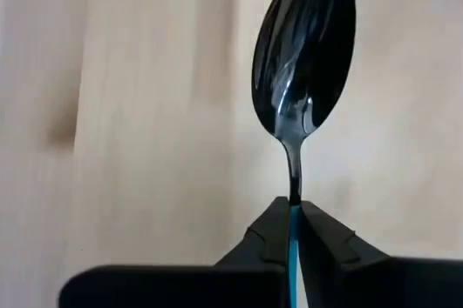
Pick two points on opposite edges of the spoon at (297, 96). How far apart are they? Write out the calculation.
True size ≈ 2.9 cm
Edge pixels: (252, 87), (334, 105)
Apparent size = sqrt((334 - 252)^2 + (105 - 87)^2) = 84 px
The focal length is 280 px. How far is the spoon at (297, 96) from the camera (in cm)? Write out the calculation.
Distance = focal length * true size / apparent size = 280 * 2.9 / 84 = 9.7 cm
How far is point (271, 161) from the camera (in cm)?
17.5
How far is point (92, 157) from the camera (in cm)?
16.3
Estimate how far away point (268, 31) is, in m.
0.090
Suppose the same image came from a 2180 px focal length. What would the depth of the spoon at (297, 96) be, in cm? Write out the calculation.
Distance = focal length * true size / apparent size = 2180 * 2.9 / 84 = 75.3 cm
